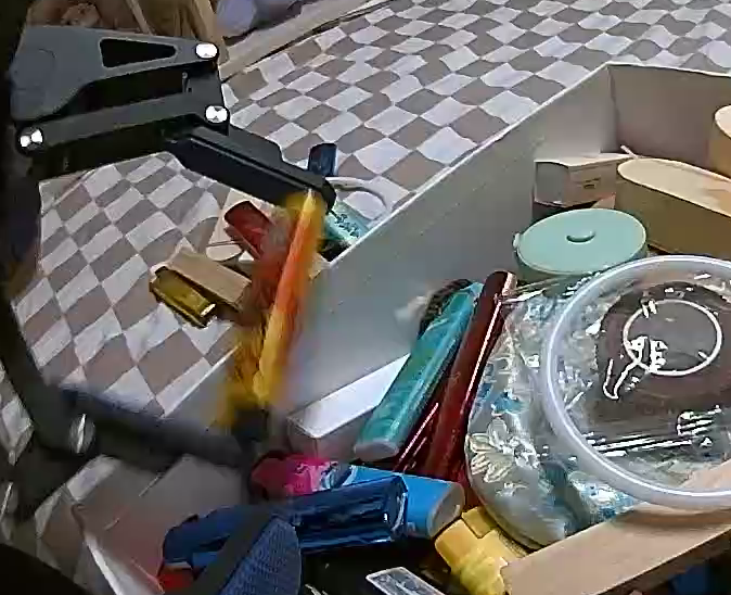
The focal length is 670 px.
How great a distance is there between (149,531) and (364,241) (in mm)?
126

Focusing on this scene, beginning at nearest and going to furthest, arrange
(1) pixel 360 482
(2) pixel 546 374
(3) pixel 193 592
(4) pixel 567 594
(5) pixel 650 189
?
(3) pixel 193 592 → (4) pixel 567 594 → (2) pixel 546 374 → (1) pixel 360 482 → (5) pixel 650 189

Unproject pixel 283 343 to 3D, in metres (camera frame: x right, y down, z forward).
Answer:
(-0.024, 0.013, 0.193)

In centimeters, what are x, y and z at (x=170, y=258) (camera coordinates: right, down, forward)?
(-14.8, -2.9, 49.0)

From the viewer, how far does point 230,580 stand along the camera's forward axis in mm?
94

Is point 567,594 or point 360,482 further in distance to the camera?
point 360,482

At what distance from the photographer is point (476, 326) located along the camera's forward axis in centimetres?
23.0

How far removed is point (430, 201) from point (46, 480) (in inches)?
6.70

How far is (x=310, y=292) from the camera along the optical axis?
0.233 meters

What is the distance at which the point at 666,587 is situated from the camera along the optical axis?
5.37 inches

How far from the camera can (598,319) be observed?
18.5cm

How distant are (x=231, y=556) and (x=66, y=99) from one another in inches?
6.17

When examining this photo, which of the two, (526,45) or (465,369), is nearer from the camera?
(465,369)

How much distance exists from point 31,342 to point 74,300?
0.156ft

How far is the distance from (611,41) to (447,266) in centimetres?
44.7

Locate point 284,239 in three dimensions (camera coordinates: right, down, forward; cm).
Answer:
(-2.5, -1.8, 20.6)

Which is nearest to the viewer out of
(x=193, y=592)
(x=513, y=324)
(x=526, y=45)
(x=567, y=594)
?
(x=193, y=592)

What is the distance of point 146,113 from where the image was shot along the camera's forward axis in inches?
7.97

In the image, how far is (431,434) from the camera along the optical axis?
216mm

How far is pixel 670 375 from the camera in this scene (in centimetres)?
16.9

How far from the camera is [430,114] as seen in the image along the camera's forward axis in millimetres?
564

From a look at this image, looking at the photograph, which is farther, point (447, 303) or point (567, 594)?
point (447, 303)

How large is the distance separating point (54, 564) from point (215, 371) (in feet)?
0.682
